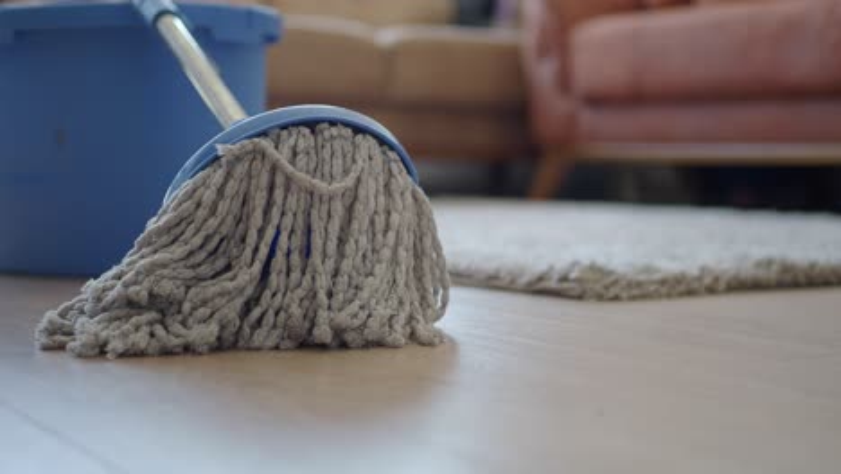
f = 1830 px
Depth difference? pixel (26, 96) vs. pixel (299, 293). Answer in feet. Answer in a sentence.
=> How much farther pixel (26, 96) is than pixel (299, 293) from the camera: 1.0 feet.
For this image, determine the depth of the mop head. Answer in feet. Answer in a sentence.
=> The range from the camera to the mop head is 4.3 feet.
Guess how far pixel (309, 234) is from the lens. Answer in feet. Answer in a sentence.
=> Looking through the camera, pixel (309, 234) is about 4.4 feet away.
